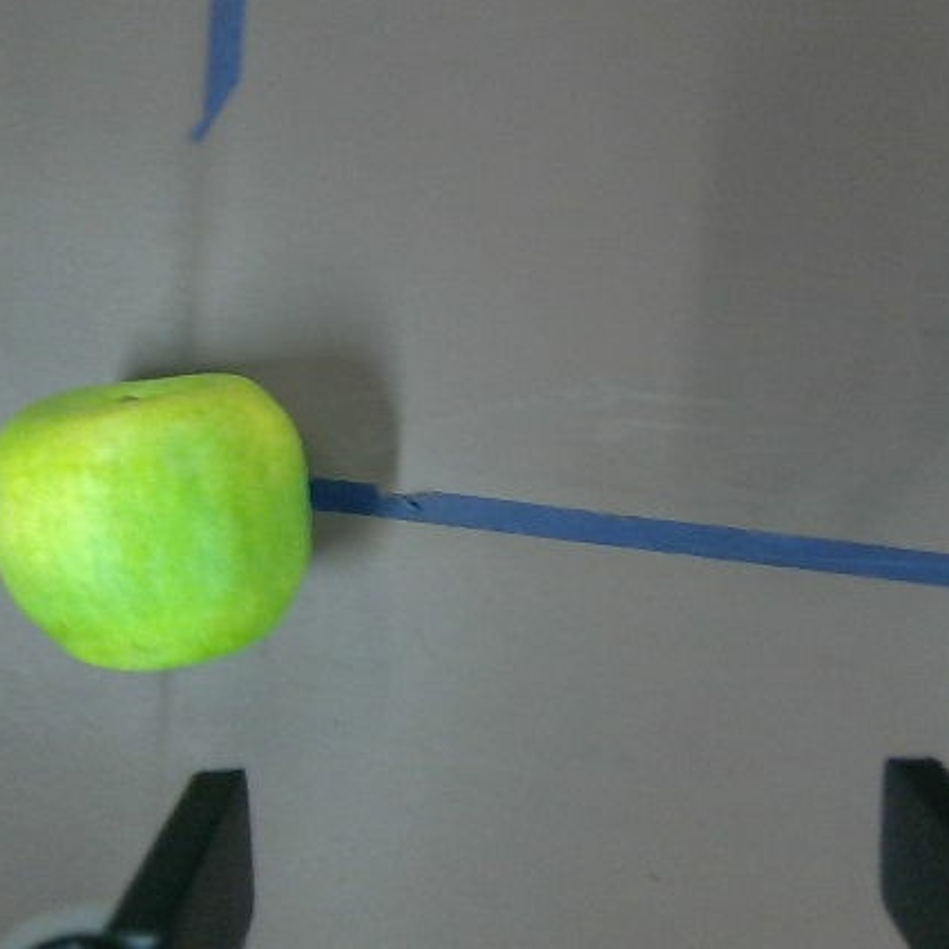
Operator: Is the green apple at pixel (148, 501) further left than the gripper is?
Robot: yep
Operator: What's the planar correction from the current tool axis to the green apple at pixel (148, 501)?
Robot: 93 mm to the left, 26 mm up.
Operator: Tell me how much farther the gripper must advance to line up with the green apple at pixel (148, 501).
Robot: Approx. 95 mm.
